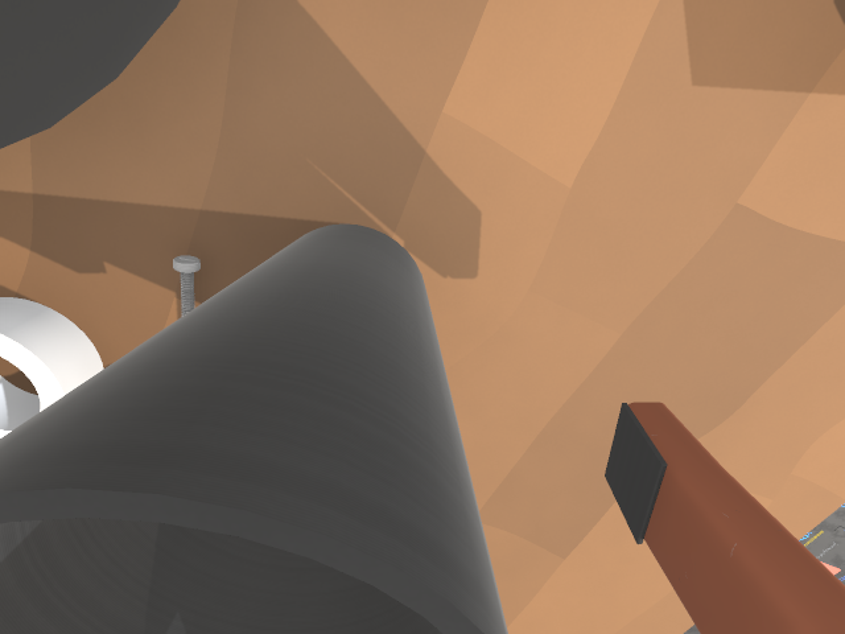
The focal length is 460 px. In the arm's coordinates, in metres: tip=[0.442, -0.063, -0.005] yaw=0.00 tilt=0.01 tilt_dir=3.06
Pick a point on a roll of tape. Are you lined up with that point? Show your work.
Roll of tape: pixel (41, 358)
Going straight down, the gripper lands at: (401, 331)
Gap right in the picture ≈ -0.110 m
Gap up in the picture ≈ -0.003 m
Picture right, in the arm's axes = (cos(yaw), sin(yaw)) = (cos(0.00), sin(0.00)) = (1.000, 0.000)
Picture up, in the arm's axes = (-sin(yaw), cos(yaw)) = (0.000, 1.000)
Move = gap right · picture right + gap up · picture up = -0.110 · (1.000, 0.000) + (-0.003) · (0.000, 1.000) = (-0.110, -0.003) m
New position = tip + move = (0.442, -0.063) + (-0.110, -0.003) = (0.332, -0.066) m
Length of the move = √((-0.110)² + (-0.003)²) = 0.110 m
Lined up (within 0.02 m)? 0.110 ≥ 0.02, so no
